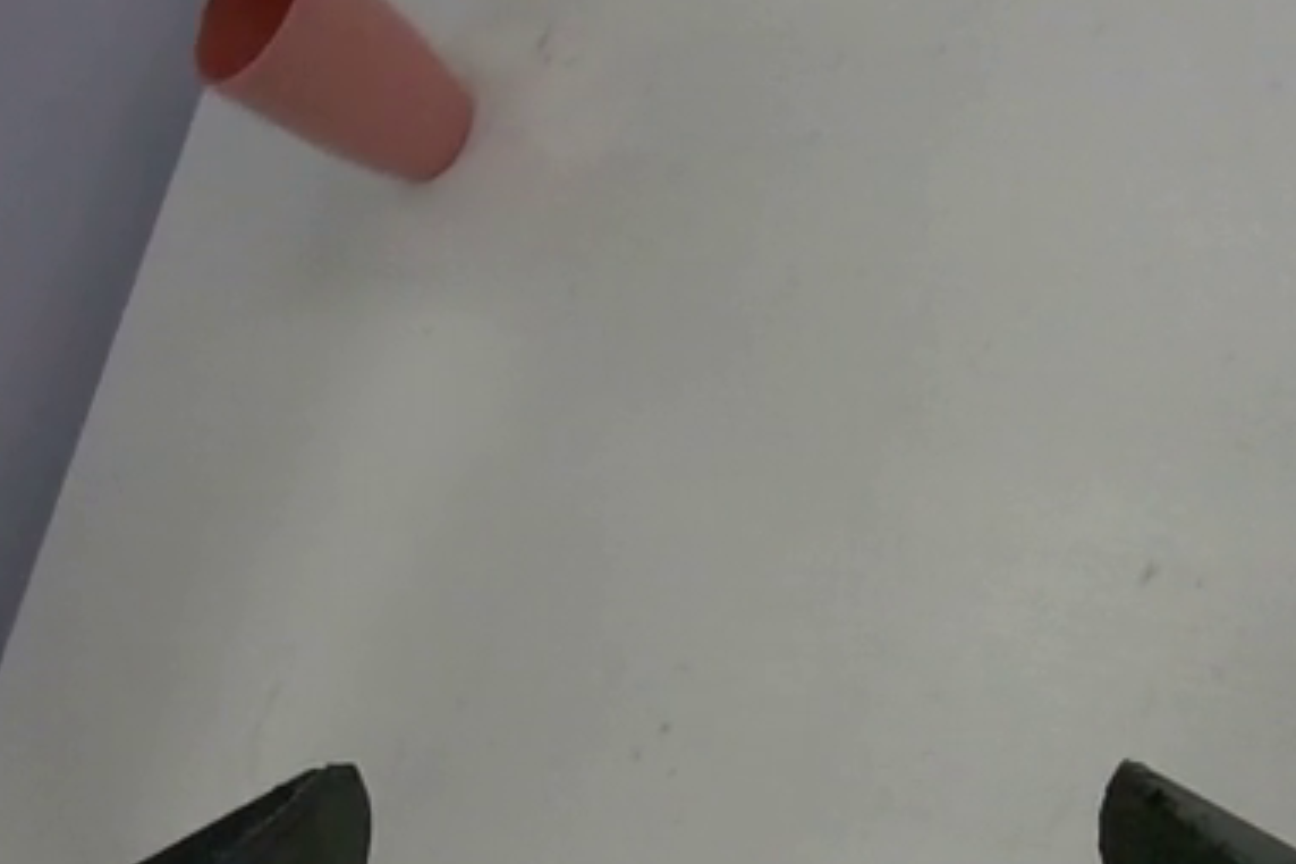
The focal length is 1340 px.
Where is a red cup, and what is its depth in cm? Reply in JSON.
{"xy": [297, 42], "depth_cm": 53.3}
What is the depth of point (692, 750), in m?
0.450
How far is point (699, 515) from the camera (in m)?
0.474
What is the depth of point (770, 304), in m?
0.479
